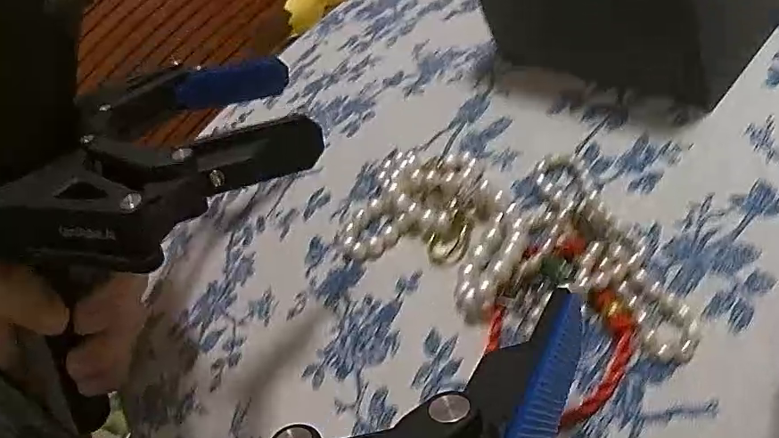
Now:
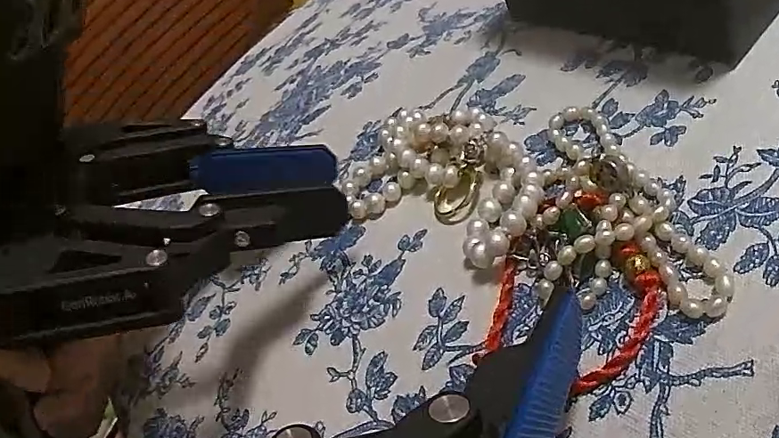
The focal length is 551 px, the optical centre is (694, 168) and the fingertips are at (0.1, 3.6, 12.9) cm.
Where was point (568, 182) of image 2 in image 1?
[550, 229]
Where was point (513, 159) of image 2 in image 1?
[501, 206]
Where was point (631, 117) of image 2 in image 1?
[611, 162]
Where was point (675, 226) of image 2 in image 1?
[648, 273]
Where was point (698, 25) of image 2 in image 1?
[676, 69]
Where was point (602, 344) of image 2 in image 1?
[581, 382]
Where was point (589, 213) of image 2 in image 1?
[570, 261]
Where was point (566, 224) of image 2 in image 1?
[548, 271]
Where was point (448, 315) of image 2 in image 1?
[442, 354]
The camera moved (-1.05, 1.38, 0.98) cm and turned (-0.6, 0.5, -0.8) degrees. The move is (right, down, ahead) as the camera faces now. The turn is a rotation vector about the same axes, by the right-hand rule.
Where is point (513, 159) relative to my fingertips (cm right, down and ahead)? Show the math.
Same point in image 1: (501, 206)
Lens distortion: small
With the camera's turn undone = (501, 206) rotated by (0.6, -0.5, 0.8) degrees = (495, 198)
Shift in y = 198 − 159 = 39 px
Pixels from centre = 198 − 168 = 30 px
Depth = (focal length × move down − pixels from centre × move ahead) / shift = (551 × 1.38 − 30 × 0.98) / 39 = (760.38 − 29.4) / 39 = 730.98 / 39 = 18.7 cm
Right of the camera ≈ -6.4 cm
Down from the camera ≈ -0.3 cm
Offset = (right, down, depth) − fingertips = (-6.4, -0.3, 18.7) − (0.1, 3.6, 12.9) = (-6.5, -3.9, 5.8) cm
Between the fingers? no
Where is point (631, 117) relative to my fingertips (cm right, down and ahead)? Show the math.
Same point in image 1: (611, 162)
Lens distortion: small
With the camera's turn undone = (611, 162) rotated by (0.6, -0.5, 0.8) degrees = (606, 155)
Shift in y = 155 − 117 = 38 px
Pixels from centre = 155 − 168 = -13 px
Depth = (focal length × move down − pixels from centre × move ahead) / shift = (551 × 1.38 − (-13) × 0.98) / 38 = (760.38 − (-12.74)) / 38 = 773.12 / 38 = 20.3 cm
Right of the camera = (x − centre x) × depth / focal length = (631 − 694) × 20.3 / 551 = -2.3 cm
Down from the camera = (y − centre y) × depth / focal length = (117 − 168) × 20.3 / 551 = -1.9 cm
Offset = (right, down, depth) − fingertips = (-2.3, -1.9, 20.3) − (0.1, 3.6, 12.9) = (-2.4, -5.5, 7.4) cm
Between the fingers? no
